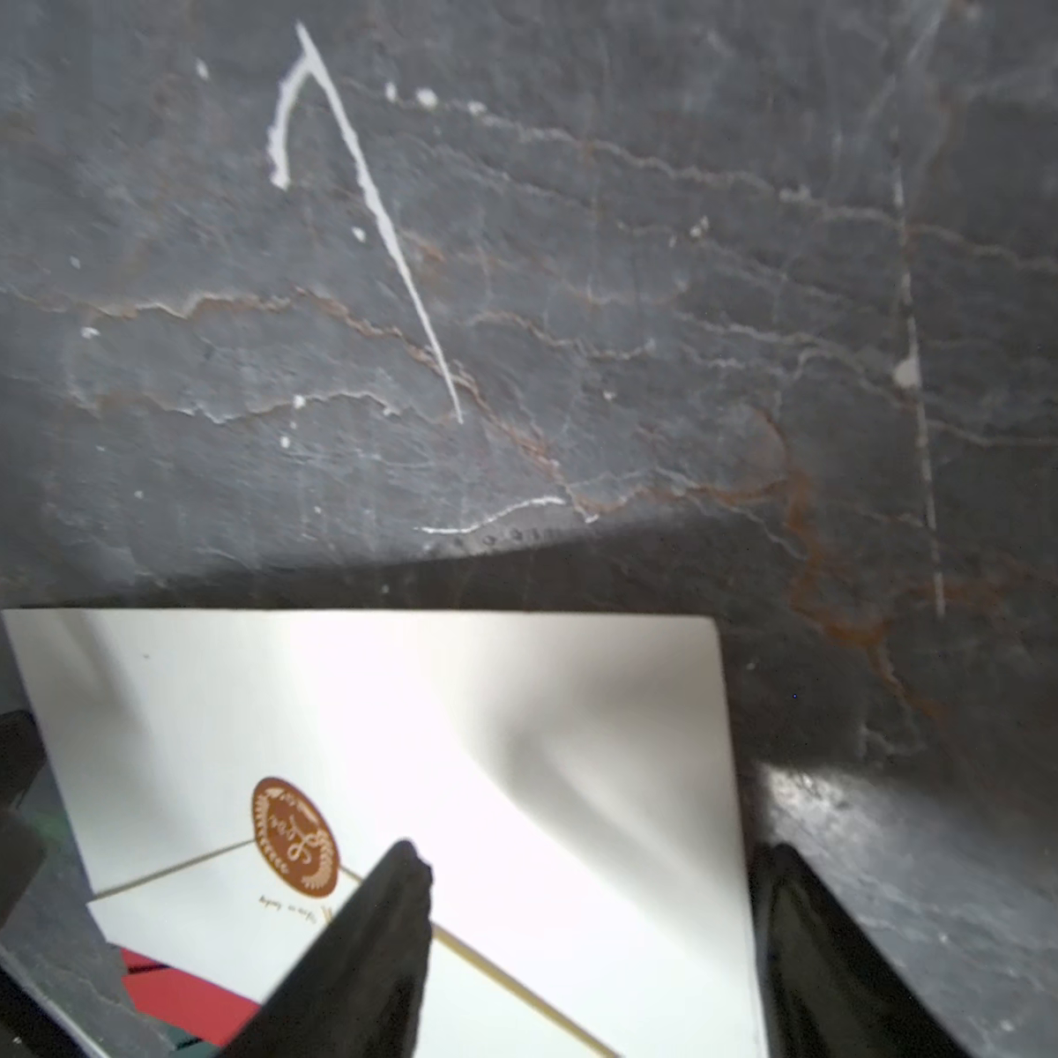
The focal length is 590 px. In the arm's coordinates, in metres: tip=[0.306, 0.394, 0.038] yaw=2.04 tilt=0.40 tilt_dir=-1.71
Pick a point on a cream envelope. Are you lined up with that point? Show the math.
Cream envelope: pixel (519, 740)
Going straight down, the gripper lands at: (639, 782)
Error right in the picture ≈ -0.025 m
Error up in the picture ≈ 0.003 m
Picture right, in the arm's axes = (cos(yaw), sin(yaw)) = (cos(2.04), sin(2.04)) = (-0.452, 0.892)
Picture up, in the arm's axes = (-sin(yaw), cos(yaw)) = (-0.892, -0.452)
Move = error right × picture right + error up × picture up = -0.025 × (-0.452, 0.892) + 0.003 × (-0.892, -0.452) = (0.009, -0.024) m
Target = tip + move = (0.306, 0.394) + (0.009, -0.024) = (0.315, 0.370) m
Distance to move = √(0.009² + (-0.024)²) = 0.026 m
Lined up (within 0.02 m)? 0.026 ≥ 0.02, so no
